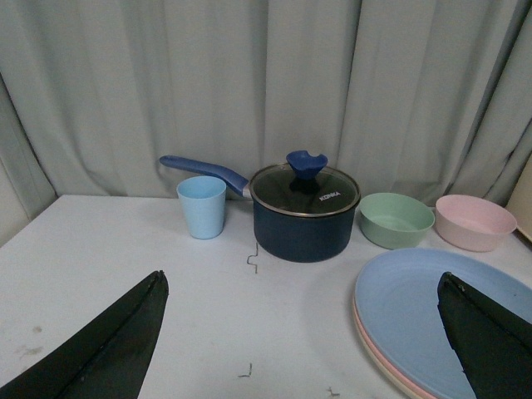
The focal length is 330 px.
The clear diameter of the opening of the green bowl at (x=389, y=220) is 114 mm.
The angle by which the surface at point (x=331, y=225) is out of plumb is 8°.
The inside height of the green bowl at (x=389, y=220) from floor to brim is 40 mm.
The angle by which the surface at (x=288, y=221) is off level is 80°.
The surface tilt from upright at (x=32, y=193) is 1°.
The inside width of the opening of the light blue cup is 68 mm.
